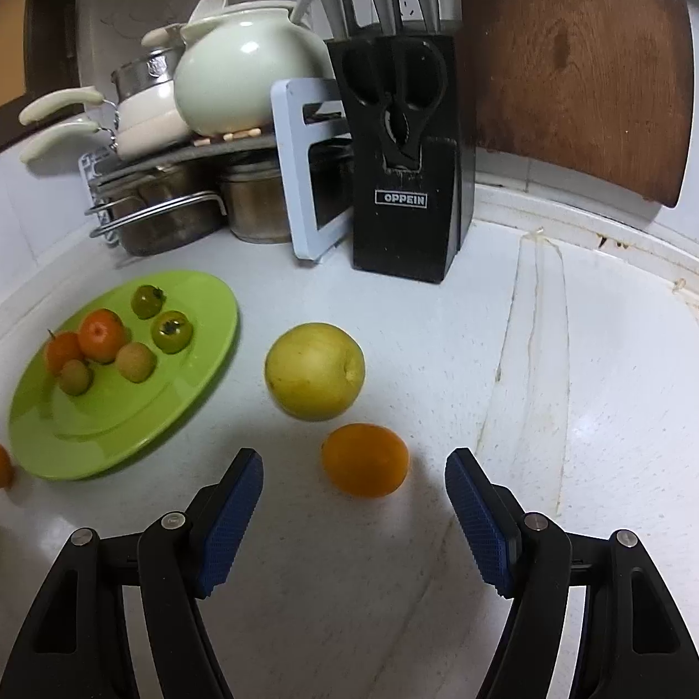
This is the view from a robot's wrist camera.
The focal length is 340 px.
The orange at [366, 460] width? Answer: 3.7cm
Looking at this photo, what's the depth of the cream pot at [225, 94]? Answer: 20.3cm
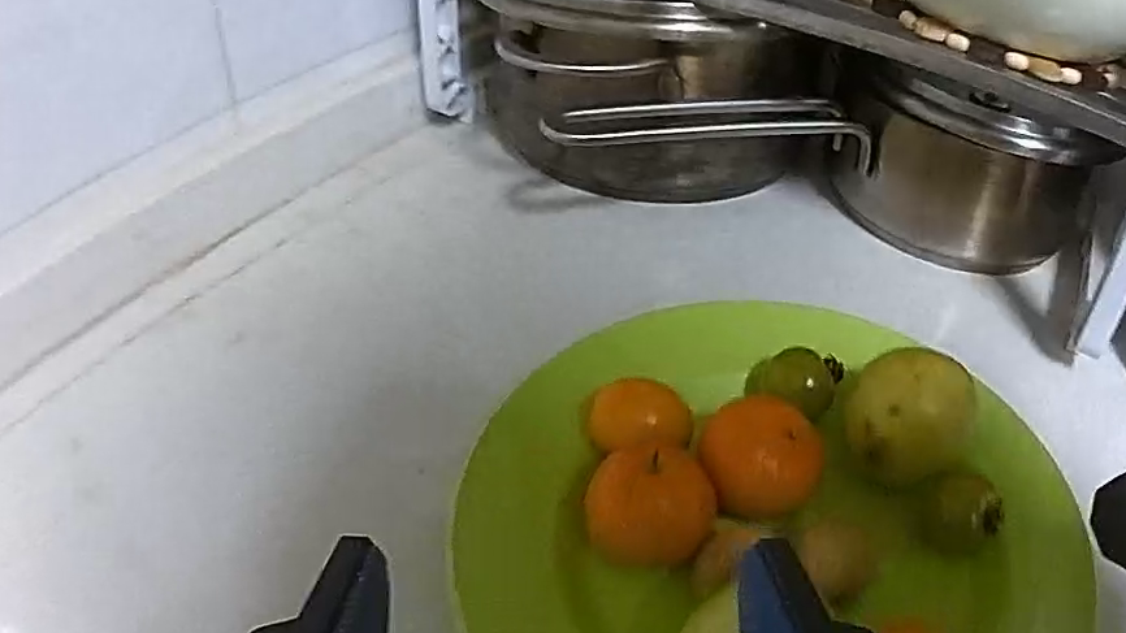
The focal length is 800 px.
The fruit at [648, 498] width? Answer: 4.0cm
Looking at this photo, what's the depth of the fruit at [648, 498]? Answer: 23.5cm
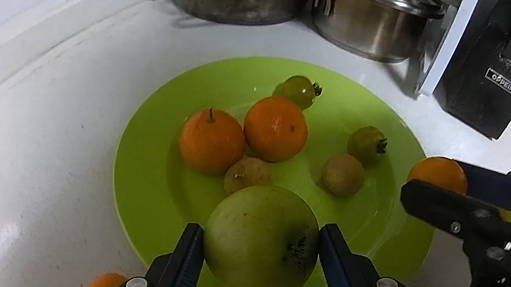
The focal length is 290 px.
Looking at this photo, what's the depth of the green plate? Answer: 16.1cm
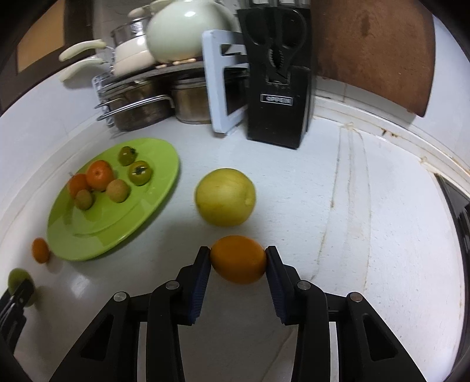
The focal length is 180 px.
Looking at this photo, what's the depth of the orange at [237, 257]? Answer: 10.3cm
